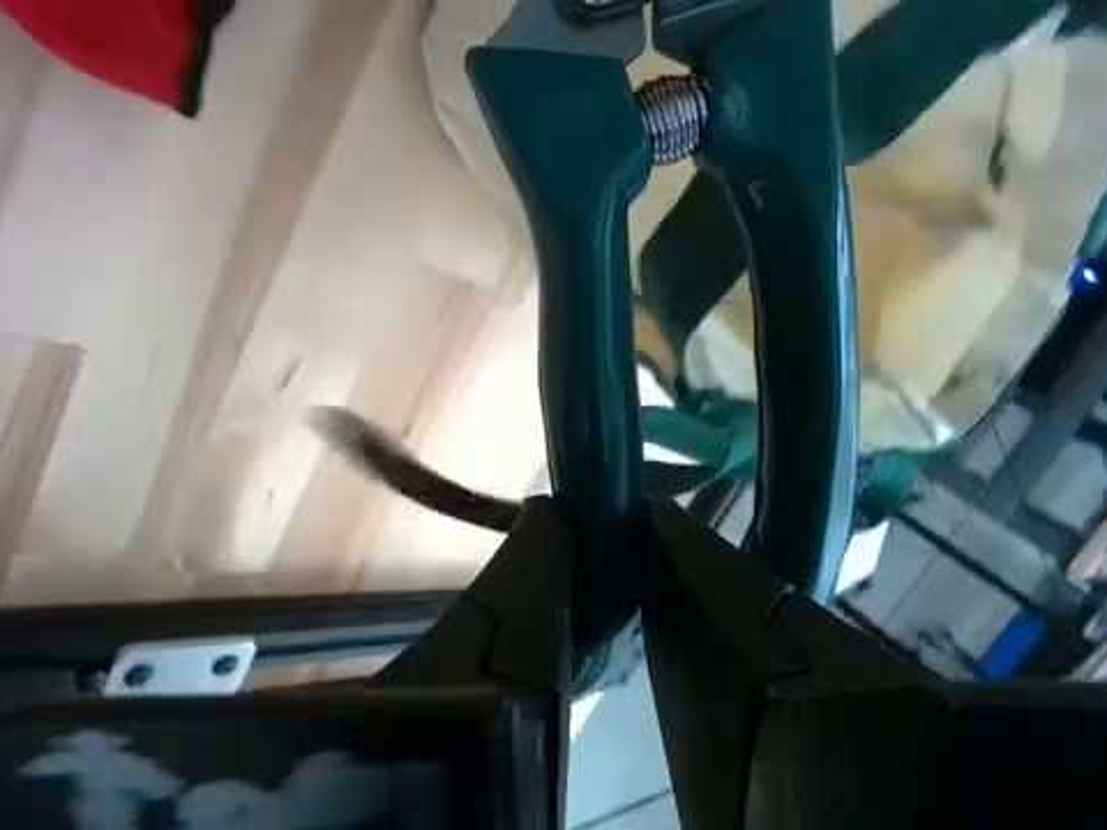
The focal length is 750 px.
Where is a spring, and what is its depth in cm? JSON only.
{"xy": [669, 95], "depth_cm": 9.8}
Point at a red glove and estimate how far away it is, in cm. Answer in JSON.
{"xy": [137, 42], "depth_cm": 17.0}
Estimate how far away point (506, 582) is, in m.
0.077
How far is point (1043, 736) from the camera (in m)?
0.035
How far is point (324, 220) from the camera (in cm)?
23.6
